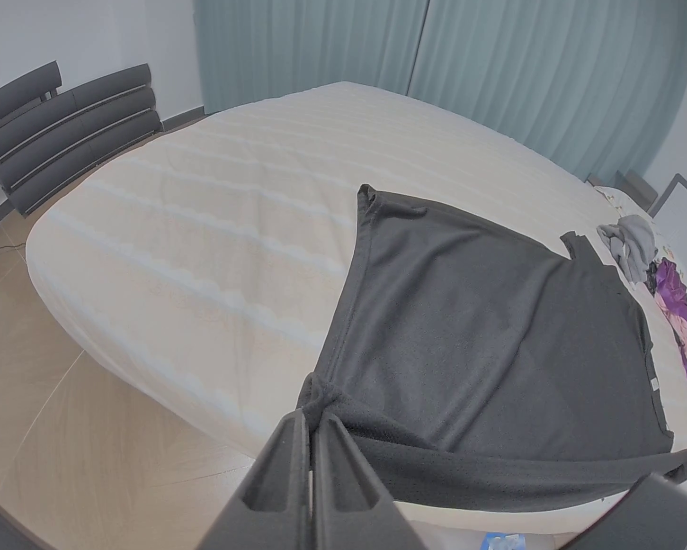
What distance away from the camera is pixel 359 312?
20.4 centimetres

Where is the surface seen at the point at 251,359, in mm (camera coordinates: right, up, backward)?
(-67, -62, -167)

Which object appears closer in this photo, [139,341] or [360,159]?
[139,341]

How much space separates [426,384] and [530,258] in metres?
0.273

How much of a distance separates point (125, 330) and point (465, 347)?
29.6 cm

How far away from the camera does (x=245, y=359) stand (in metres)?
0.166

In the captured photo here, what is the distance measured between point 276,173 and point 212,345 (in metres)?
0.267

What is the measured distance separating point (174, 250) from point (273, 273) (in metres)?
0.108

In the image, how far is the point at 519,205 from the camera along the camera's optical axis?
1.477 ft

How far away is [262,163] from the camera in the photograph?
0.356 meters

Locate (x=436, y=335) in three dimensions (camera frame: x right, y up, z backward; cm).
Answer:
(8.0, -5.0, -20.2)

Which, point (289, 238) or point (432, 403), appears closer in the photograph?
point (432, 403)

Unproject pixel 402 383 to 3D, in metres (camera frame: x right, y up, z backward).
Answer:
(0.044, -0.079, -0.170)

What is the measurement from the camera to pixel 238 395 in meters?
0.152

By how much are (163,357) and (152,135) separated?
2102 millimetres

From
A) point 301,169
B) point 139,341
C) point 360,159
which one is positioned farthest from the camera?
point 360,159

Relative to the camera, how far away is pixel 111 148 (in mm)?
1097

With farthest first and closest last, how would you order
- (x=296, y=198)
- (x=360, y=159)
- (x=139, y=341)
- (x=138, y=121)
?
(x=138, y=121) > (x=360, y=159) > (x=296, y=198) > (x=139, y=341)

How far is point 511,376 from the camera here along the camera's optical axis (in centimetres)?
18.5

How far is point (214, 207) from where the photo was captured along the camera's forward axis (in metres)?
0.265

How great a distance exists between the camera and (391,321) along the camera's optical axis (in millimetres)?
203

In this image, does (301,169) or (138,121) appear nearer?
(301,169)

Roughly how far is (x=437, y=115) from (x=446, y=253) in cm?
91.8
